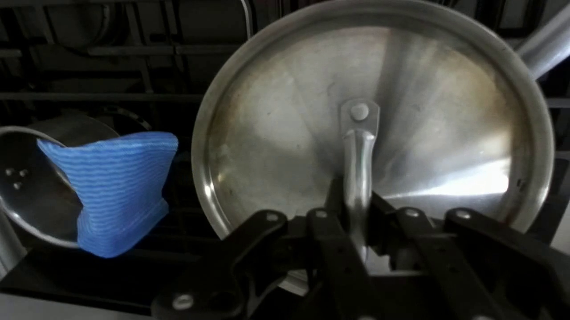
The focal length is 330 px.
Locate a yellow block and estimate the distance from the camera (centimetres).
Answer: I'd need a view that shows the yellow block, and this one doesn't.
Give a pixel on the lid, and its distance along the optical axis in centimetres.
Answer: (307, 133), 19 cm
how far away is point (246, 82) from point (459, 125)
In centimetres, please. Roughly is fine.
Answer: ~12 cm
